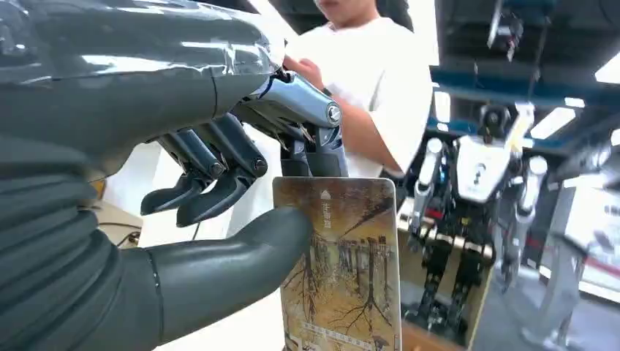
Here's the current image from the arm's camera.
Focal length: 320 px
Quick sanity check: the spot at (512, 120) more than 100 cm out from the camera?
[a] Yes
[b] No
a
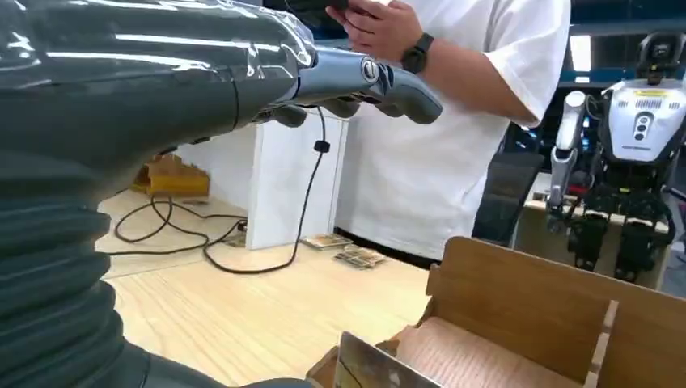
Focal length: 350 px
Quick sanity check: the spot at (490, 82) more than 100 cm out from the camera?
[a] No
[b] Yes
a
